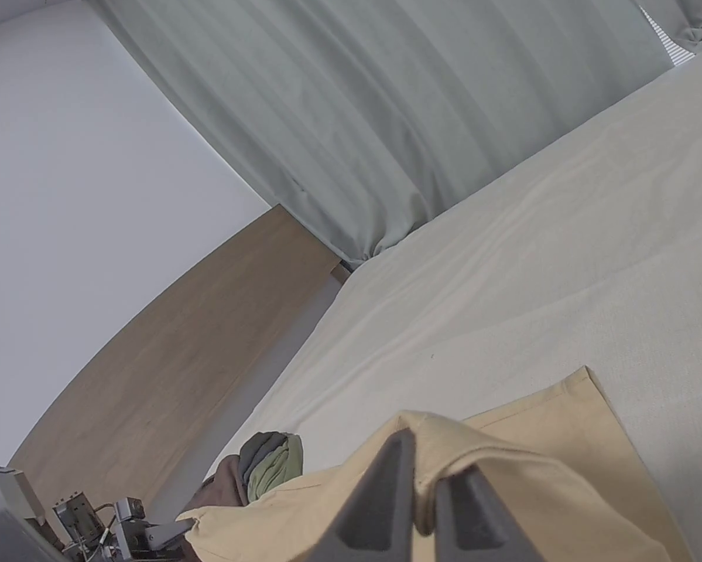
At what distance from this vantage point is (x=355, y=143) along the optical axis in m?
1.07

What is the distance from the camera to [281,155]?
1.25 m

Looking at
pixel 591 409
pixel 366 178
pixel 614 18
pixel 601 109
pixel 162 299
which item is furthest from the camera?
pixel 366 178

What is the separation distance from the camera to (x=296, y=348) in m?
1.18

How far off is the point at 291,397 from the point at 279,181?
3.113ft

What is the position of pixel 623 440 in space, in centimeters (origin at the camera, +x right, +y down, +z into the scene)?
(16.8, 10.7, 13.0)

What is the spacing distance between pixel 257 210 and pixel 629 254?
1420 mm

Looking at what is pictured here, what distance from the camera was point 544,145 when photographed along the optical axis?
2.454 feet

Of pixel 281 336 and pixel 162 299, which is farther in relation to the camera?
pixel 281 336

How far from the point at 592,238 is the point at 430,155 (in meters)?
0.79

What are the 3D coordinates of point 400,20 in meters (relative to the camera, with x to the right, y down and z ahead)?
(0.106, -0.771, 0.717)

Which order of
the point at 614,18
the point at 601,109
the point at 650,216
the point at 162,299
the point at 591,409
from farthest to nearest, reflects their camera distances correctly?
the point at 162,299 > the point at 601,109 > the point at 614,18 > the point at 650,216 > the point at 591,409

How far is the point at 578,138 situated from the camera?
1.833ft

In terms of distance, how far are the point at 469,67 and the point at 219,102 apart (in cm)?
107.7

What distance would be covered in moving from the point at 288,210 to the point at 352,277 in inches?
16.58

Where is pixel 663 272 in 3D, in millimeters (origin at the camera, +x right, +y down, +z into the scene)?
(271, -6, 178)

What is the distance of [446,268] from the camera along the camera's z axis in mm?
607

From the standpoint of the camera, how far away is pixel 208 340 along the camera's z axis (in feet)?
3.32

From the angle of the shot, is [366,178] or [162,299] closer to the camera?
[162,299]

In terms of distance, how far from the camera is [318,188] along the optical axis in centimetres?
127.8

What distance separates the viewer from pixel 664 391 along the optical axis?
4.91 inches

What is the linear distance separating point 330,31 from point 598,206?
100.6 cm

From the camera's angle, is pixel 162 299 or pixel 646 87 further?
pixel 162 299
